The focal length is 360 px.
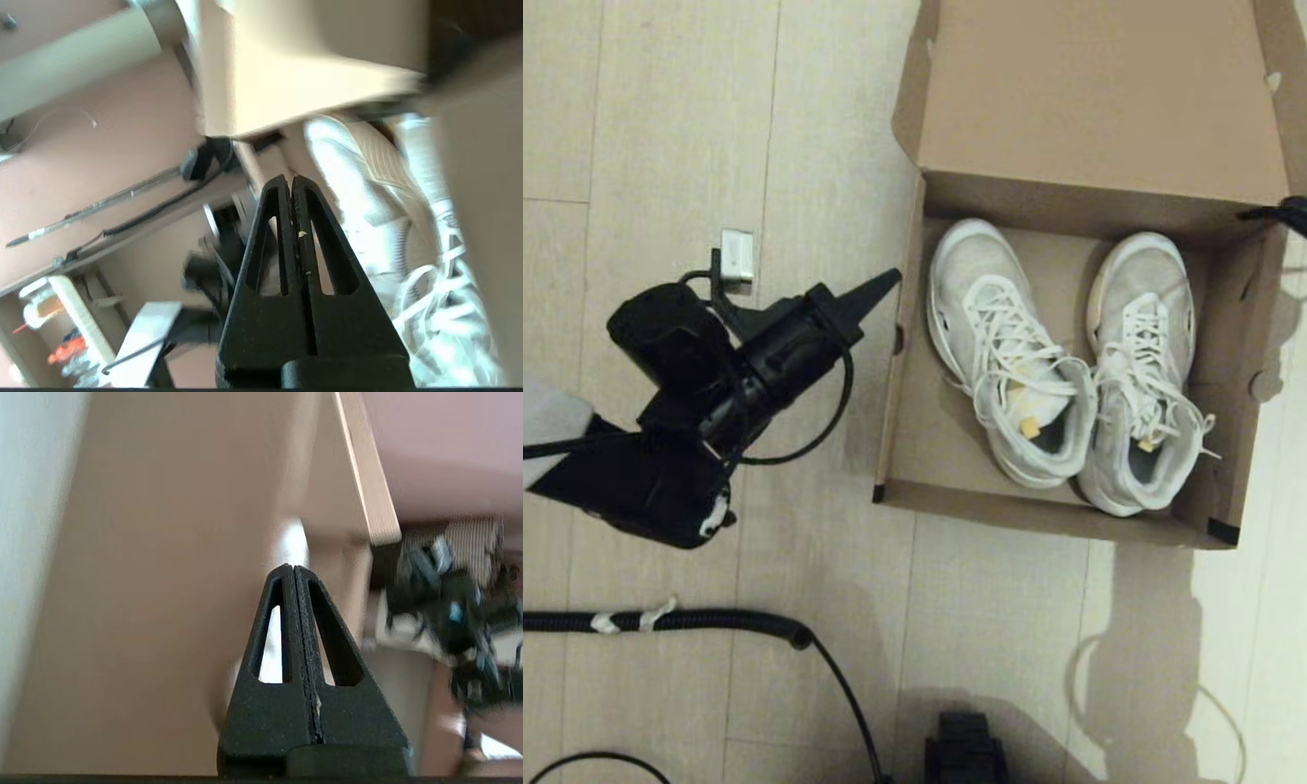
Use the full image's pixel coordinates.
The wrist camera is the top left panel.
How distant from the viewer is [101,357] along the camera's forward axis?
46.64 inches

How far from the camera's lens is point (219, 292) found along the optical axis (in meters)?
0.561

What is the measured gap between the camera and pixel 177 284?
153.0 cm

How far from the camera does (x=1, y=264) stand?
1.403 meters

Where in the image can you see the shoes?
(380, 180)
